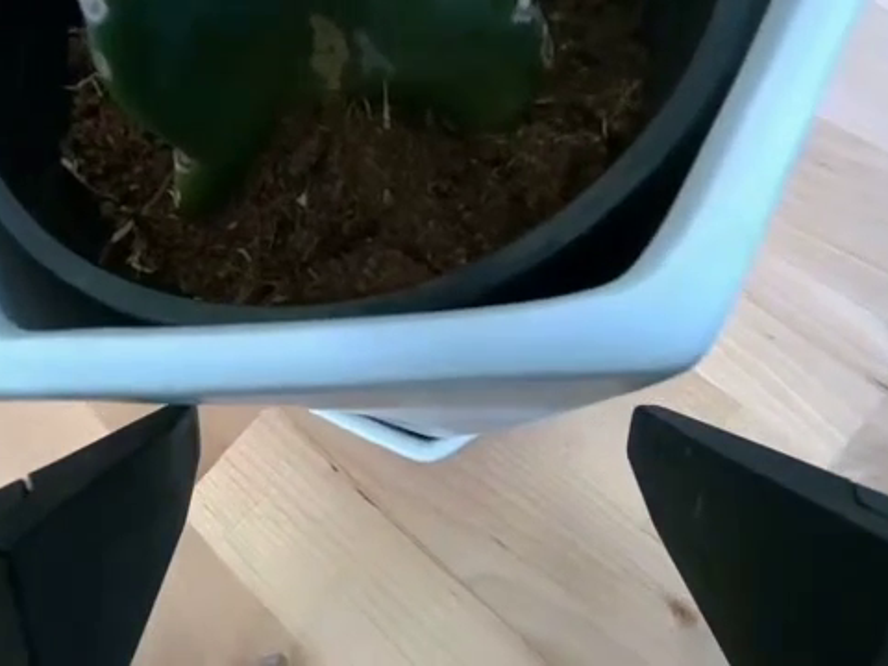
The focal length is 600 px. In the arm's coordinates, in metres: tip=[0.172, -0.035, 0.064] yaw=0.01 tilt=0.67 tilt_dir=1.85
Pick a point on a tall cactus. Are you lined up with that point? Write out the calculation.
Tall cactus: pixel (209, 63)
Where the gripper would land if lowered straight down: (423, 430)
Offset right in the picture ≈ -0.019 m
Offset up in the picture ≈ 0.038 m
Picture right, in the arm's axes = (cos(yaw), sin(yaw)) = (cos(0.01), sin(0.01)) = (1.000, 0.010)
Picture up, in the arm's axes = (-sin(yaw), cos(yaw)) = (-0.010, 1.000)
Move = offset right × picture right + offset up × picture up = -0.019 × (1.000, 0.010) + 0.038 × (-0.010, 1.000) = (-0.019, 0.038) m
New position = tip + move = (0.172, -0.035) + (-0.019, 0.038) = (0.153, 0.003) m
Distance to move = √((-0.019)² + 0.038²) = 0.042 m
Lined up (within 0.02 m)? 0.042 ≥ 0.02, so no
